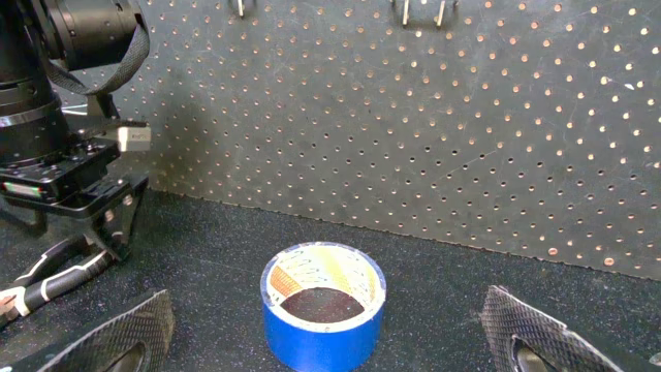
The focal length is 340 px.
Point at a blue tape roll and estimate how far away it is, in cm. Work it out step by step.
Location: (315, 346)
Opposite edges: (263, 306), (382, 306)
Size in the image = 382 - 263 = 119 px
Physical size ≈ 8.1 cm
Depth = focal length × physical size / size in the image = 340 × 8.1 / 119 = 23.1 cm
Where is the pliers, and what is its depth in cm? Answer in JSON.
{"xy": [39, 284], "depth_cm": 28.0}
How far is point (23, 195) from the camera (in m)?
0.235
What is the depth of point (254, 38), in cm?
33.2
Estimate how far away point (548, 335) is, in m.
0.072
